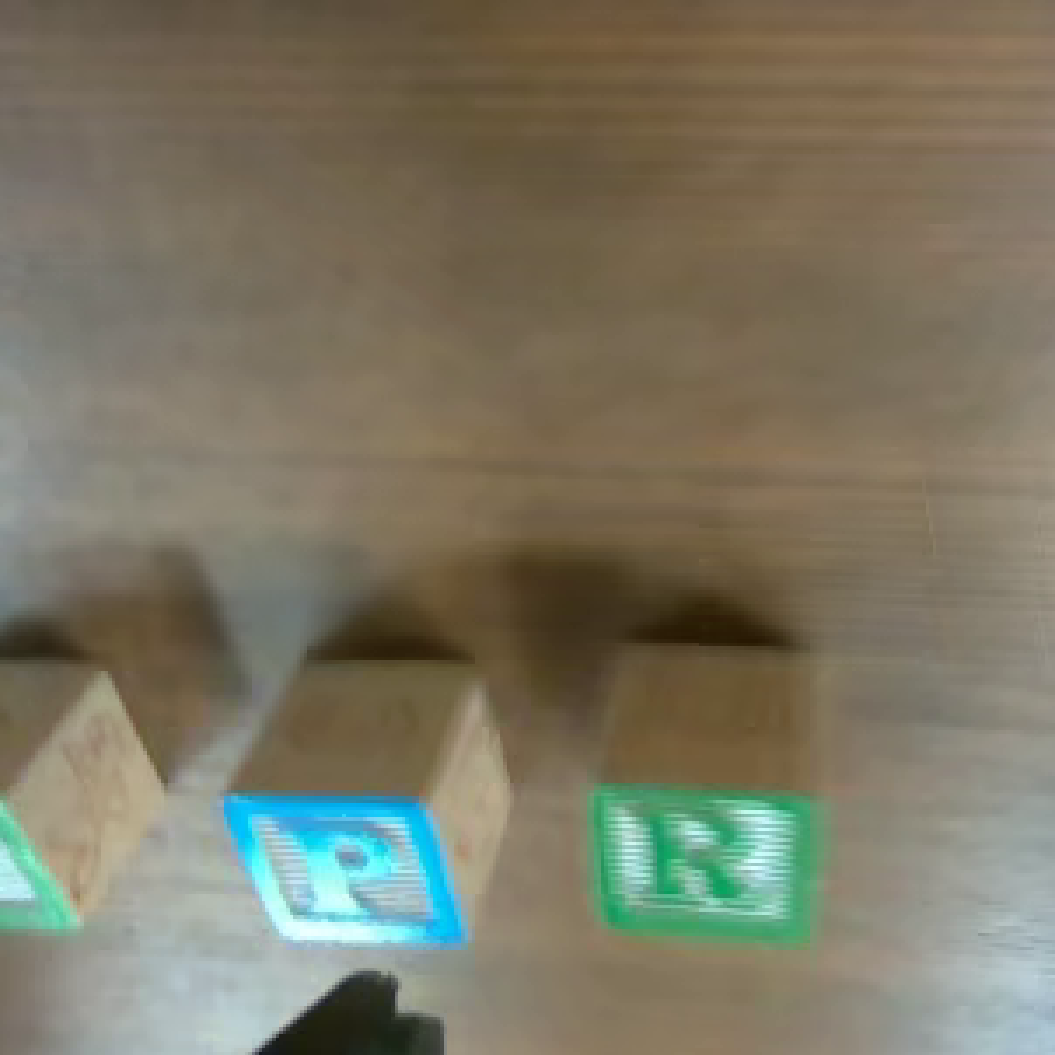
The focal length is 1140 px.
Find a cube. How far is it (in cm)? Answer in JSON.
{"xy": [368, 801], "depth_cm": 15.3}
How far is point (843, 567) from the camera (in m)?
0.16
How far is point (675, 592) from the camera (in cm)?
16.4
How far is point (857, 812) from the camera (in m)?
0.19
